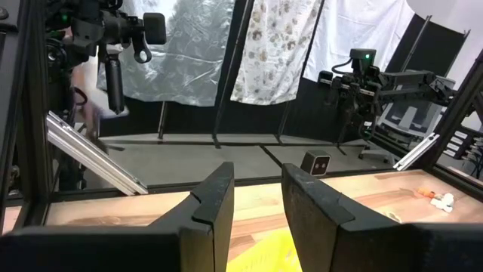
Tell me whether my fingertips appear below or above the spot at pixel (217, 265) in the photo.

above

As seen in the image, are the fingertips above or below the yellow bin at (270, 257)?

above

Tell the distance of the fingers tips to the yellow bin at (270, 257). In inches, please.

around 8.6in

